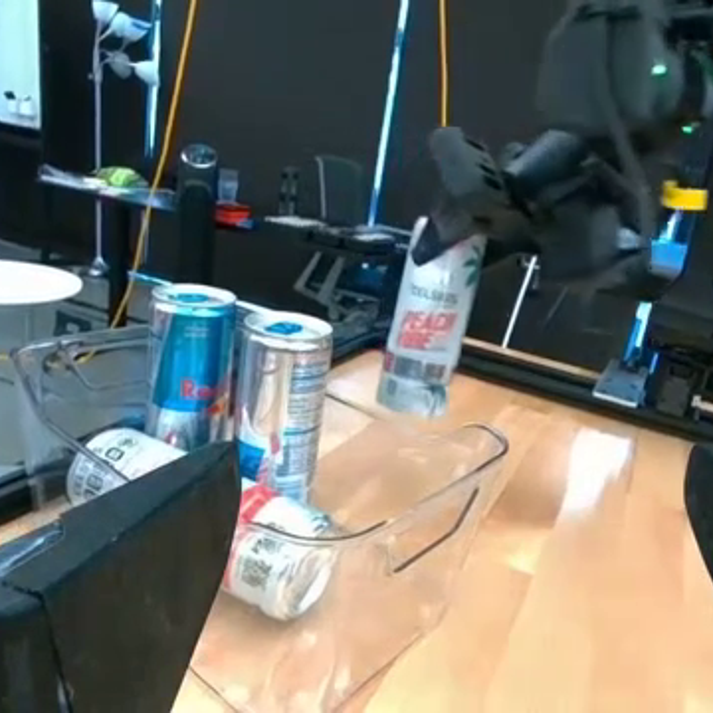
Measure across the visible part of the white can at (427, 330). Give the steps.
Physical size ≈ 12.8 cm
Edge pixels: (409, 413), (446, 251)
Size in pixels = √((446 - 409)² + (413 - 251)²) = 166 px
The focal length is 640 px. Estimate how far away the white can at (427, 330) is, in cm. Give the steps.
Distance from the camera = focal length × physical size / size in pixels = 640 × 12.8 / 166 = 49.3 cm
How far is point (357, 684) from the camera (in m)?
0.317
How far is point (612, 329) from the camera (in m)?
1.095
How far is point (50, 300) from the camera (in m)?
1.524
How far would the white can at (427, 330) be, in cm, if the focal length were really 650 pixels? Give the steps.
Distance from the camera = focal length × physical size / size in pixels = 650 × 12.8 / 166 = 50.1 cm
